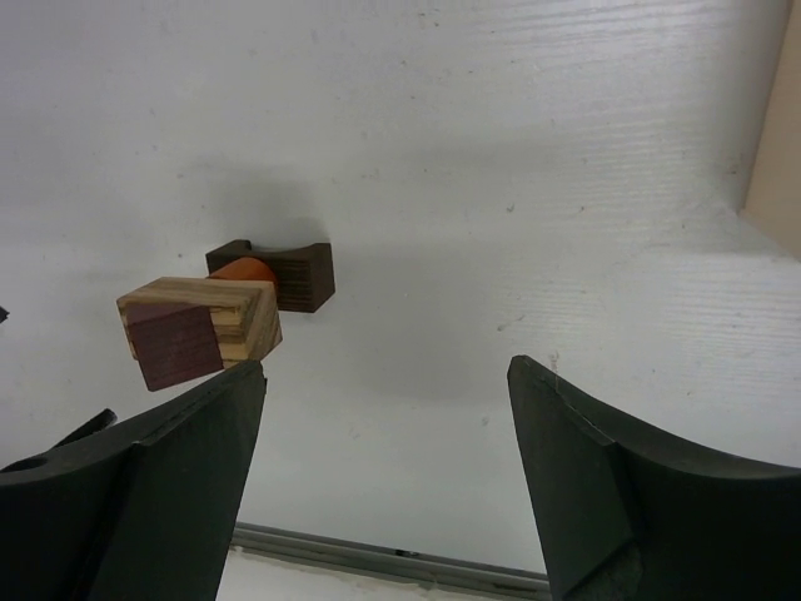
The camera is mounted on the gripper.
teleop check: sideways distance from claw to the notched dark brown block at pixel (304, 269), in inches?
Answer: 1.7 to the left
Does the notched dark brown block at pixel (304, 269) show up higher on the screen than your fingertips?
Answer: yes
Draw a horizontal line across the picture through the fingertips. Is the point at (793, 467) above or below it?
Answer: below
